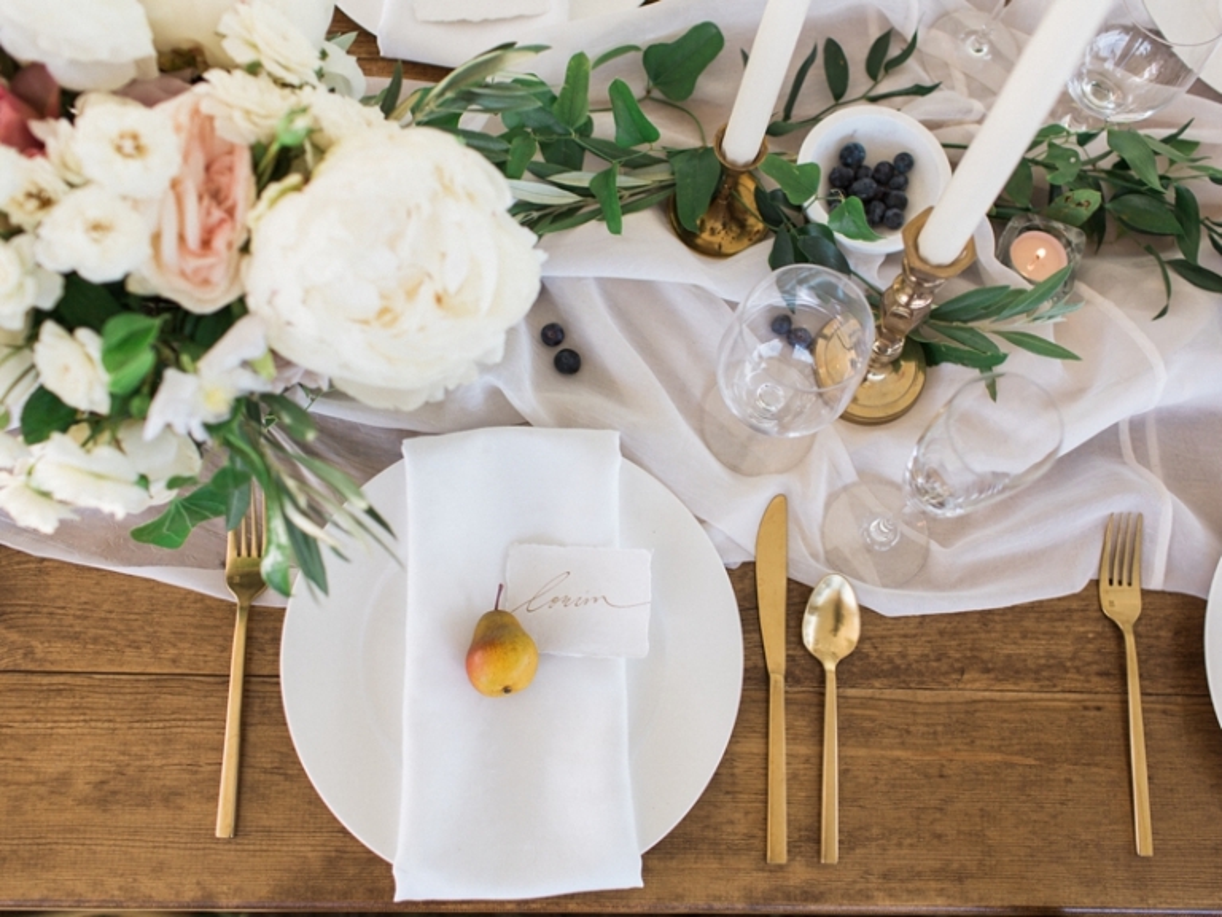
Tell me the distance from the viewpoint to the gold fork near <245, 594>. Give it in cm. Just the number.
75.7
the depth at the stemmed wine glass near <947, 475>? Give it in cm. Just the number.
78.8
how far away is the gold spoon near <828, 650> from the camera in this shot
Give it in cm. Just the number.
77.9
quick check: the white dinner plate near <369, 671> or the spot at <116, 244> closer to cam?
spot at <116, 244>
